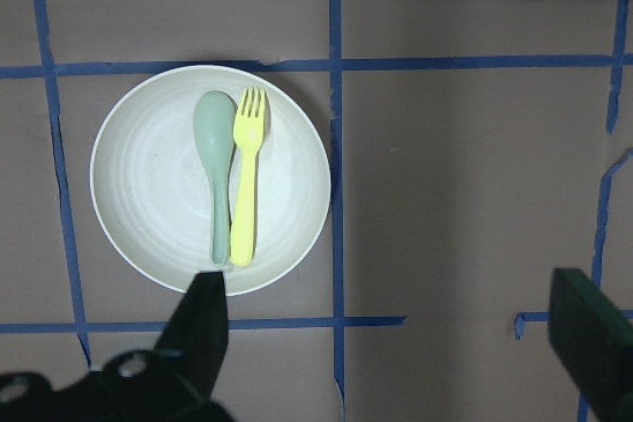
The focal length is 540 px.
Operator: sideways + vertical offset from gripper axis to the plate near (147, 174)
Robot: Move 0.19 meters to the left and 0.04 meters down.
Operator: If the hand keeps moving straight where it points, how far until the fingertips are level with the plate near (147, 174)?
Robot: 0.30 meters forward.
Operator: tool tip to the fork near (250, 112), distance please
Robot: 0.31 meters.
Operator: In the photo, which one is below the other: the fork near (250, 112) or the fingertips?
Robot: In the photo, the fingertips are below the fork near (250, 112).
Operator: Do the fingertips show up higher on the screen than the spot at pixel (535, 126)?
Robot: No.
